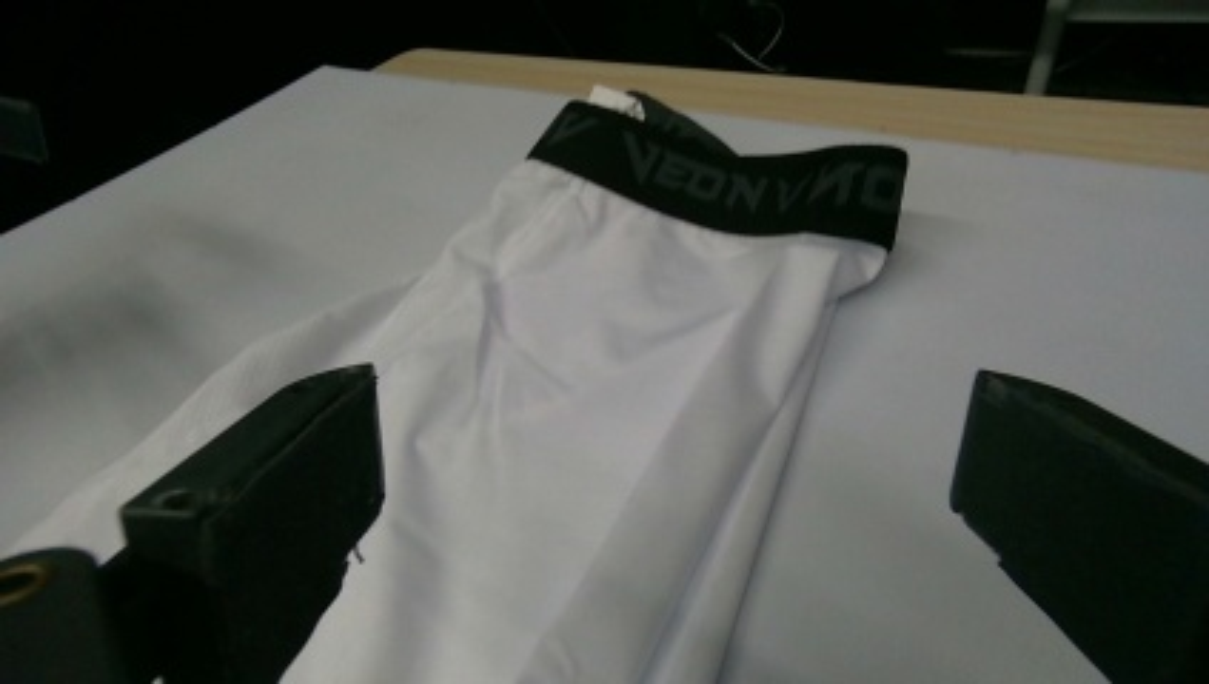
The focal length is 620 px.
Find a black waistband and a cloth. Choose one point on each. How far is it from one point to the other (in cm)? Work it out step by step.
Black waistband: at (825, 192), depth ≈ 22.5 cm
Cloth: at (594, 351), depth ≈ 22.1 cm
Difference in the image plane ≈ 10.2 cm
Depth difference = 22.5 - 22.1 = 0.4 cm
Straight-line distance = √(difference in the image plane² + depth difference²) = √(10.2² + 0.4²) = 10.2 cm
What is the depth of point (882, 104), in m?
0.366
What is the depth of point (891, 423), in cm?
18.7
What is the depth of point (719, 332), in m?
0.211
